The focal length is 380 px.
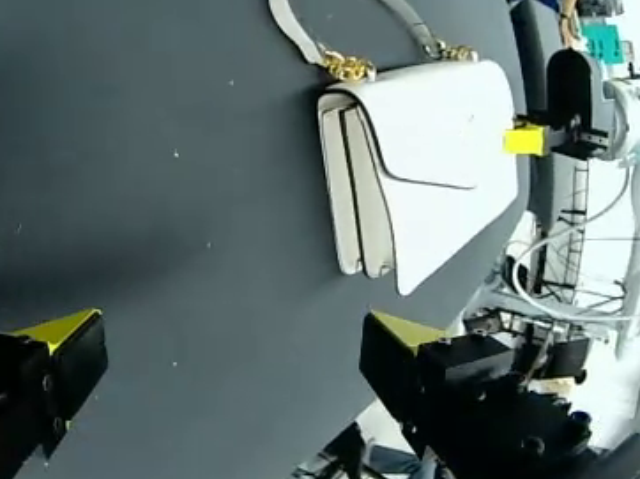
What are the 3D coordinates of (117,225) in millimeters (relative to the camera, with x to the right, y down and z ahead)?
(-94, -5, 158)

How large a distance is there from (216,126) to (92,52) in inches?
2.99

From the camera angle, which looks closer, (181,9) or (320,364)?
(181,9)

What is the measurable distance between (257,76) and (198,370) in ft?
0.58

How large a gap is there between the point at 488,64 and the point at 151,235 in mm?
314

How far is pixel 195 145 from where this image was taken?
0.587 feet

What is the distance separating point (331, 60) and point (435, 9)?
220mm

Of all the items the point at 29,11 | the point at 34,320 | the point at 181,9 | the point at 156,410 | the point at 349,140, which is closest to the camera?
the point at 29,11

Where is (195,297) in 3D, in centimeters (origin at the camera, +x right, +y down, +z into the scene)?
(-6.7, 3.3, 19.5)

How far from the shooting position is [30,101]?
11.6 centimetres

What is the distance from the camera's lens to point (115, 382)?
6.68 inches

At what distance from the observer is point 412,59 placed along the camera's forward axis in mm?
311

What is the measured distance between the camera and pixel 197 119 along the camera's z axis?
17.7cm

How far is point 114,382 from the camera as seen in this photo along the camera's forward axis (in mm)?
169

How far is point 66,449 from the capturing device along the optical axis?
153 mm

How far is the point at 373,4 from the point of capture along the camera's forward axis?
0.868 ft

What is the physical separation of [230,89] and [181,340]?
0.14m

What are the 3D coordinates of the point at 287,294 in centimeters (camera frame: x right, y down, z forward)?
(-2.1, 3.6, 24.4)

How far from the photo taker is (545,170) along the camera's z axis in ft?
3.27

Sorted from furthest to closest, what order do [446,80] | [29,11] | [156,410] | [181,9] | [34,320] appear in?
1. [446,80]
2. [156,410]
3. [181,9]
4. [34,320]
5. [29,11]

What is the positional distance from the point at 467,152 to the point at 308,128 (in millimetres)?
128

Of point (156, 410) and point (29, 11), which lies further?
point (156, 410)

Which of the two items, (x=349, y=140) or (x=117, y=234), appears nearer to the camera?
(x=117, y=234)
